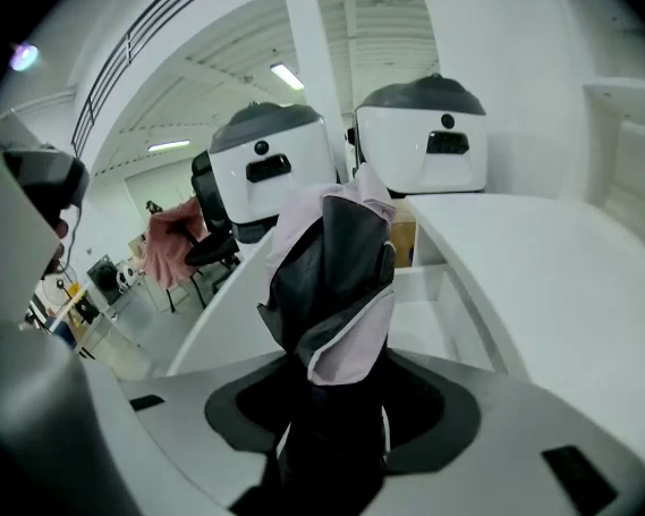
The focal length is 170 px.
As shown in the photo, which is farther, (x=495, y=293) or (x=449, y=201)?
(x=449, y=201)

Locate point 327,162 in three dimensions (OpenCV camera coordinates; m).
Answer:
(0.014, -0.404, 0.674)

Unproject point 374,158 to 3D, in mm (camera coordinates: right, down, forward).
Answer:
(202, -403, 610)

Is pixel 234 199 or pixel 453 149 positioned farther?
pixel 234 199

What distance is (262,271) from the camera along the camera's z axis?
0.800ft

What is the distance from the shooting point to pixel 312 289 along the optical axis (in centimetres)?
8.4

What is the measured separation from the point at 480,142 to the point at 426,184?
0.291m

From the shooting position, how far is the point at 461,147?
44.9cm

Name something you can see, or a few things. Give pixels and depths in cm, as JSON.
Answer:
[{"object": "umbrella", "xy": [337, 277], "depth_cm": 8.3}]

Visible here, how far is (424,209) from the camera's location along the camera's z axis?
0.668ft

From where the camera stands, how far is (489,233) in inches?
5.29

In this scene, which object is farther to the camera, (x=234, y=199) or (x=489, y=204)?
(x=234, y=199)

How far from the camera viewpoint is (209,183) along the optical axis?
1.364m

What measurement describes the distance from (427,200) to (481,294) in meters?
0.188

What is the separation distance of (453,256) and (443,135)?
615mm

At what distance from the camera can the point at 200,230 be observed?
1.523 metres

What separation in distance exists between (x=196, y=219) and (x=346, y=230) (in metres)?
1.879

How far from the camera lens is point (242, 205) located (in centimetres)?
70.2
